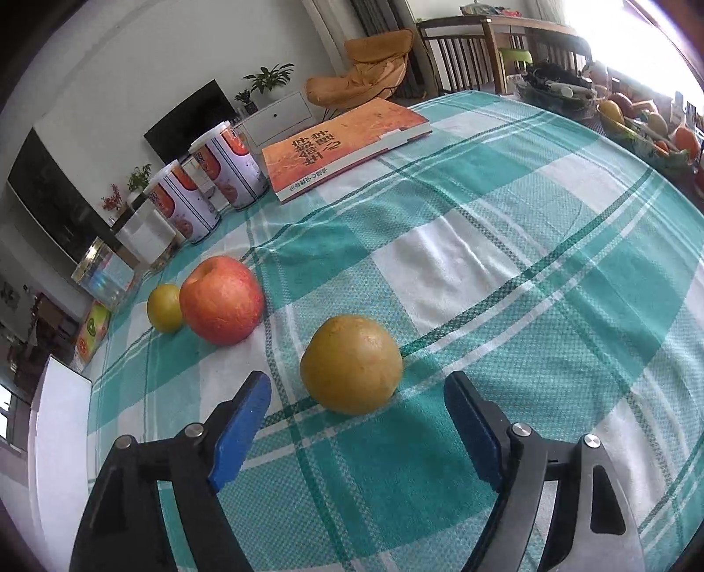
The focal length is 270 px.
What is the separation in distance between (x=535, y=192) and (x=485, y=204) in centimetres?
5.0

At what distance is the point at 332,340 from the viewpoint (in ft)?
0.378

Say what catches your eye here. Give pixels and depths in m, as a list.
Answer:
- small yellow fruit (164,308): 0.218 m
- red apple (221,305): 0.168 m
- orange book (343,141): 0.287 m
- yellow round fruit (352,365): 0.111 m

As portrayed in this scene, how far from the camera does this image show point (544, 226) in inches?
6.07

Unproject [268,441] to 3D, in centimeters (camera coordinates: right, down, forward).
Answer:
(-5.4, 8.5, 14.4)

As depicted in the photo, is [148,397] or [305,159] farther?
[305,159]

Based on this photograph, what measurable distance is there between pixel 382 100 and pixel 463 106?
124 millimetres

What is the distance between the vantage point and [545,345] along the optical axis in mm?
118

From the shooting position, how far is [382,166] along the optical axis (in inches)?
10.43

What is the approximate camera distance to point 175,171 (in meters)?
0.265

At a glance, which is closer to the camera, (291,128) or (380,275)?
(380,275)

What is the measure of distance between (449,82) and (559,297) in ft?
7.127

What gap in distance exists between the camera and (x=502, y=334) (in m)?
0.132

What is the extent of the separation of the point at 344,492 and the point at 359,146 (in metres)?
0.314

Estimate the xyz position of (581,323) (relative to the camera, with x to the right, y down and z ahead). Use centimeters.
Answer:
(12.6, 1.2, 11.4)

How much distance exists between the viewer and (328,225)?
234mm

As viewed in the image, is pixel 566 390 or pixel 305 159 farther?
pixel 305 159

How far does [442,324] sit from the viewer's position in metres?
0.147
